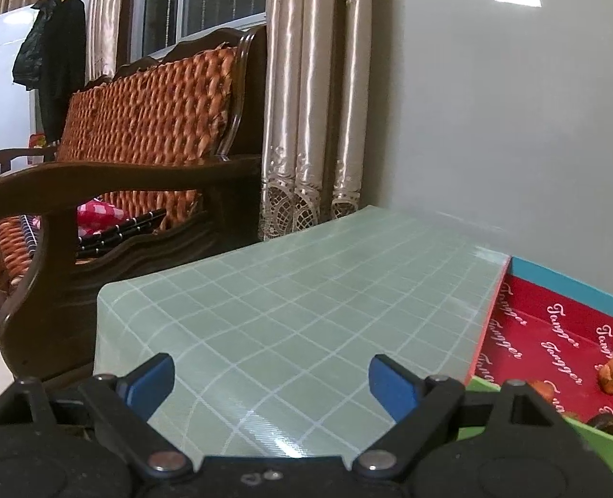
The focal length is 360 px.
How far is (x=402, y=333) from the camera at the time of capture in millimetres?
292

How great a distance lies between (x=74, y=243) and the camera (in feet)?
1.63

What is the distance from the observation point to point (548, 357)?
0.858 feet

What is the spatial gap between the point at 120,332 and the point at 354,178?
519mm

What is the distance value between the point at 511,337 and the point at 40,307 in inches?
26.00

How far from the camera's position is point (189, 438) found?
0.21 metres

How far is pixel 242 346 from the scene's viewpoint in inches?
10.04

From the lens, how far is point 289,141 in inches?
25.93

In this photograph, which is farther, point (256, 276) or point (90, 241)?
point (90, 241)

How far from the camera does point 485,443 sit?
6.0 centimetres

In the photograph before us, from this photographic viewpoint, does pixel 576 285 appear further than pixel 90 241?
No

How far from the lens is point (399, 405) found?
0.355 ft

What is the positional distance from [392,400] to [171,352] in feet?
0.60

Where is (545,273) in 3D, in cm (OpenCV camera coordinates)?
(25.2, 2.0, 31.3)

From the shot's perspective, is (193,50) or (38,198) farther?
(193,50)

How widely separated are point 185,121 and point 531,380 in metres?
0.86

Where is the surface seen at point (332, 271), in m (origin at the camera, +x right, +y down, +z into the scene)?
(0.029, 0.025, 0.393)

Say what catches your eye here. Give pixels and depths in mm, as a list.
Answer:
- dark wooden bench [115, 179]: 509 mm
